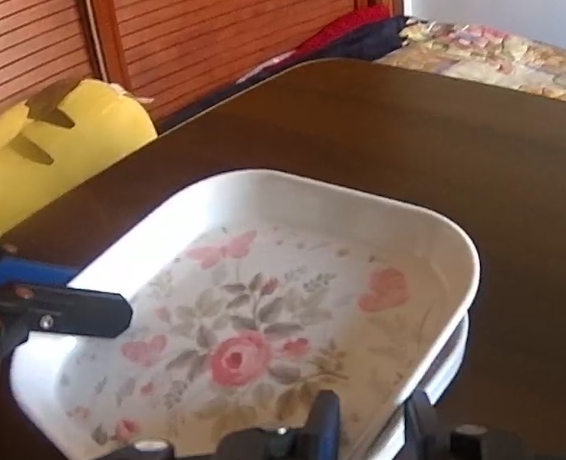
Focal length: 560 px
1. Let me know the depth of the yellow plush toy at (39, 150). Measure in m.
It's roughly 0.721m from the lens.
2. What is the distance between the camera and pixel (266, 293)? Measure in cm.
That's 19.9cm.
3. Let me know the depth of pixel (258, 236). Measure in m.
0.221m or so.
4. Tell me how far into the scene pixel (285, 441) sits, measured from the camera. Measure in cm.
9.9cm, roughly.
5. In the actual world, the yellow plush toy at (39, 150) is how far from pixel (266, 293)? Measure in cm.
They're about 63.1cm apart.
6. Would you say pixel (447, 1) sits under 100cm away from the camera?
No
